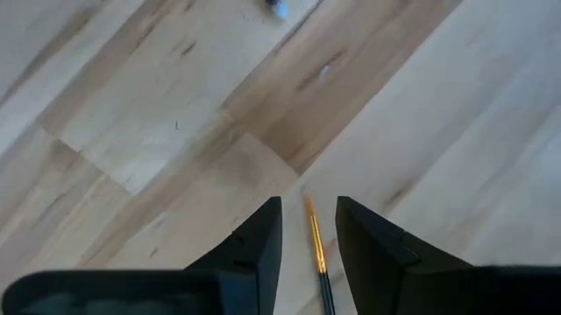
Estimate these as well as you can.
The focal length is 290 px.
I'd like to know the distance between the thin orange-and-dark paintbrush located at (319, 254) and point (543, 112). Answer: Estimated: 130 mm.
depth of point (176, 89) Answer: Somewhere near 107 mm.
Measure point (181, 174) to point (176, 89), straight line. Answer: approx 33 mm
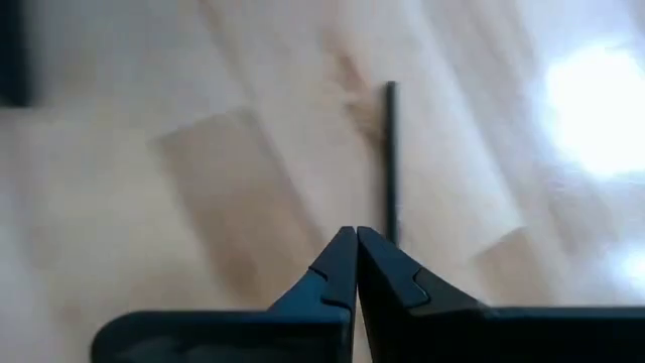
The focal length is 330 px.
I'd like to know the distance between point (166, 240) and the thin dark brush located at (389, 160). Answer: Estimated: 96 mm.
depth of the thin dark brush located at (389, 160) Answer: Somewhere near 146 mm.
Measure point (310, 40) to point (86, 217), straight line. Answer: approx 112 mm
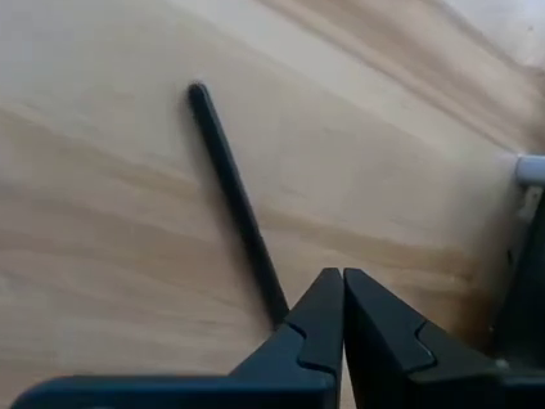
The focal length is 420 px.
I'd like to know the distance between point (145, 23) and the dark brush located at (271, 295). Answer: Estimated: 81 mm.
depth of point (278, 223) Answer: Somewhere near 126 mm.
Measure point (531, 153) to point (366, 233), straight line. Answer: approx 91 mm
